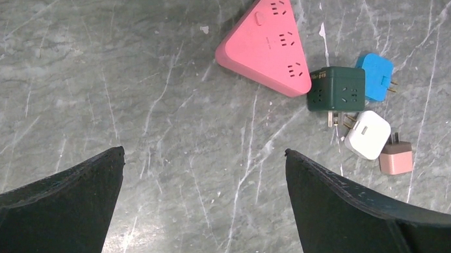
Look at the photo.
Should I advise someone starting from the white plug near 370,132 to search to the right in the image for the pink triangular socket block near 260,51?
No
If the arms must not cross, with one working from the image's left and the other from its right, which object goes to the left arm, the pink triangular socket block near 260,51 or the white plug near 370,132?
The pink triangular socket block
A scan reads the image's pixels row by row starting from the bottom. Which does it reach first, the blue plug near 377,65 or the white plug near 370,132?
The white plug
